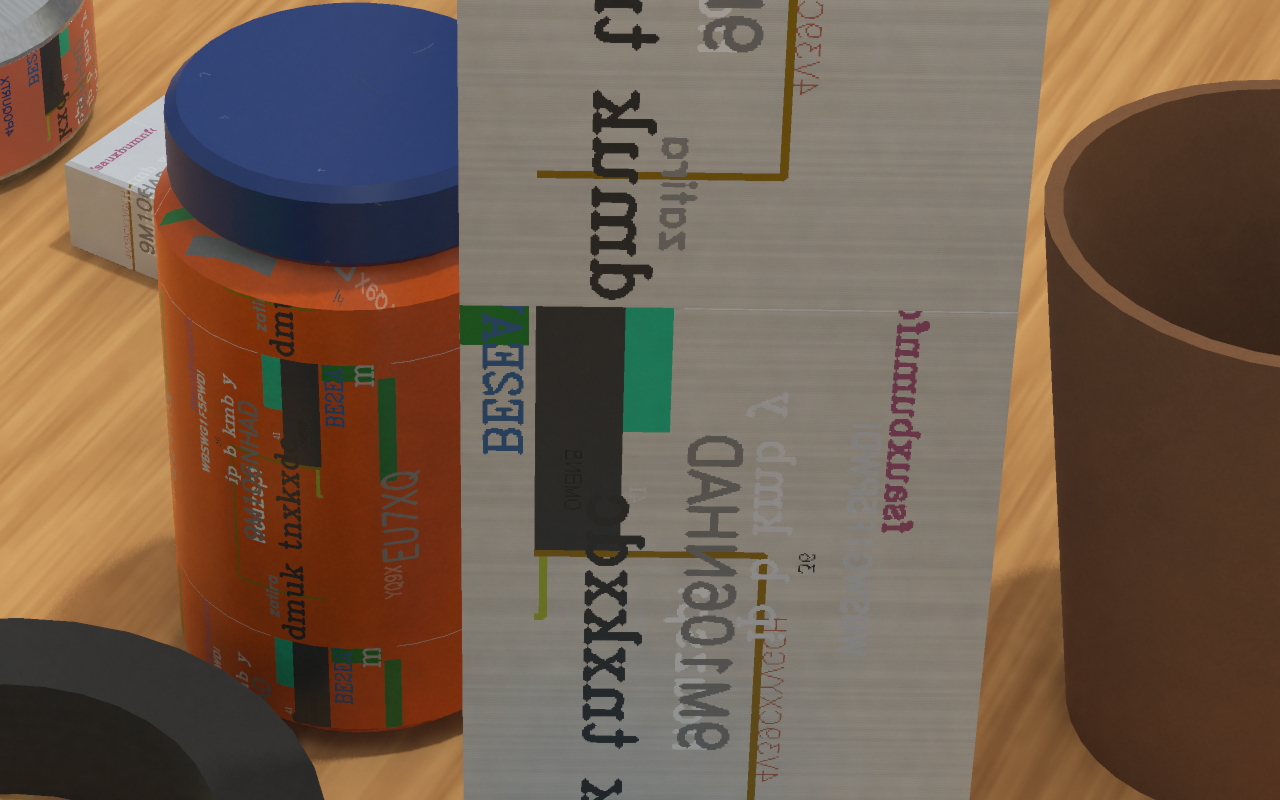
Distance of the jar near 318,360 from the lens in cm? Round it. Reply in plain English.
The jar near 318,360 sits about 58 cm away.

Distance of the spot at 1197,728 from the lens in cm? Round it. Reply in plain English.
The spot at 1197,728 sits about 61 cm away.

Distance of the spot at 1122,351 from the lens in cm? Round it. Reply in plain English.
The spot at 1122,351 sits about 57 cm away.

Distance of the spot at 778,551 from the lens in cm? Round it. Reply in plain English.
The spot at 778,551 sits about 49 cm away.

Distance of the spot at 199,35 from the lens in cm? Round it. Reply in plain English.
The spot at 199,35 sits about 82 cm away.

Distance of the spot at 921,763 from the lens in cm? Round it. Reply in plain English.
The spot at 921,763 sits about 51 cm away.

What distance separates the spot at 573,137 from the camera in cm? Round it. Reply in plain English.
About 45 cm.

